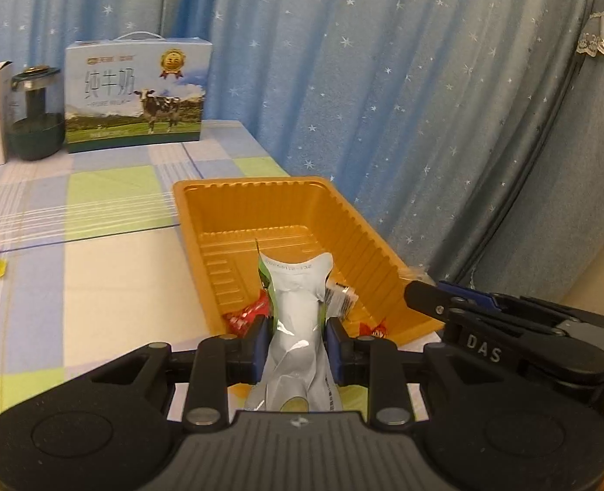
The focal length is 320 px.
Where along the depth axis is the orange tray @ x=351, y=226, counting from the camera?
Around 39.9 cm.
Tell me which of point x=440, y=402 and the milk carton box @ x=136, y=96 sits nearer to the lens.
Point x=440, y=402.
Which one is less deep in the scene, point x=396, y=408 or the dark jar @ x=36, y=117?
Point x=396, y=408.
